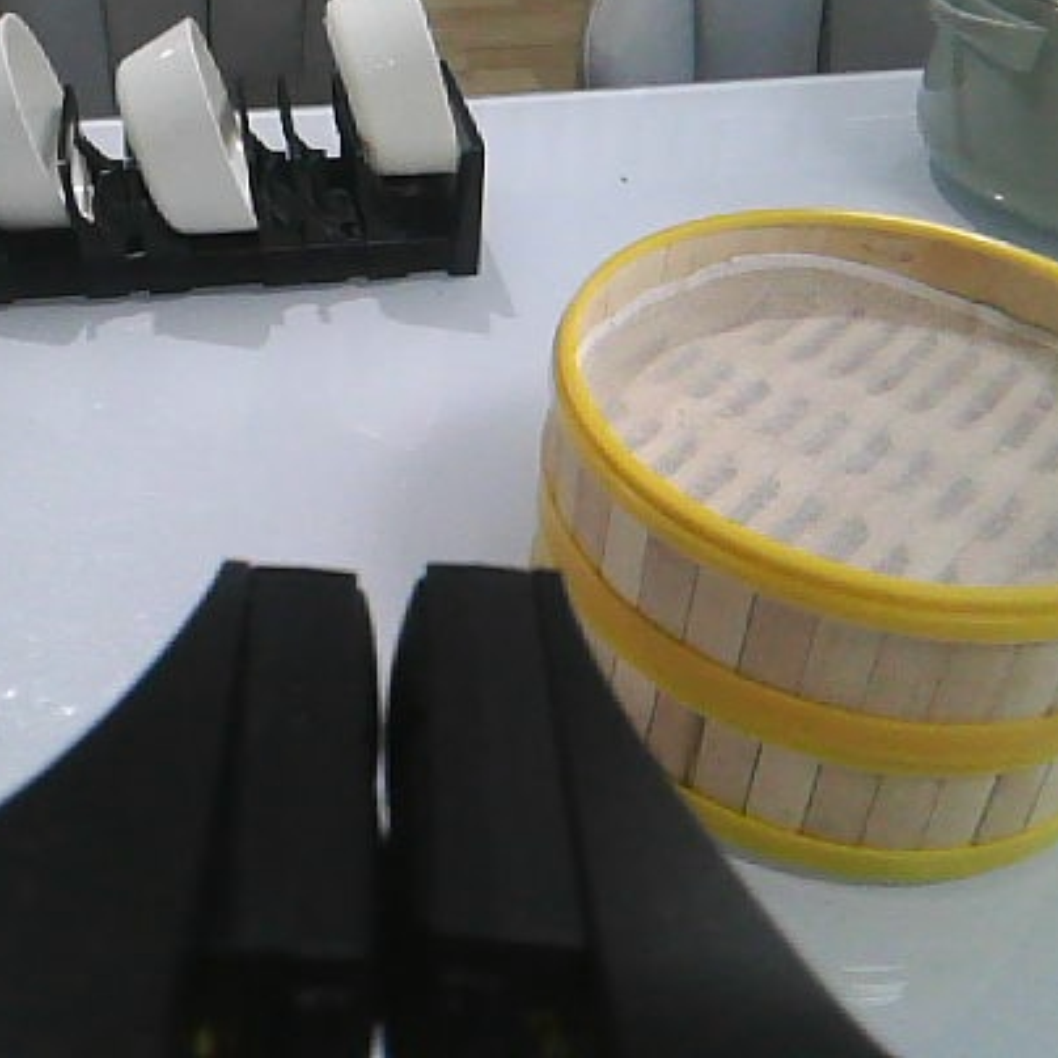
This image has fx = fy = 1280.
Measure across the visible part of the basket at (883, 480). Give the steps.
True size ≈ 24.6 cm
Edge pixels: (831, 873), (918, 224)
Apparent size = sqrt((918 - 831)^2 + (873 - 224)^2) = 655 px
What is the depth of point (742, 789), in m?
0.41
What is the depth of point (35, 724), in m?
0.46
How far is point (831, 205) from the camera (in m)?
0.78
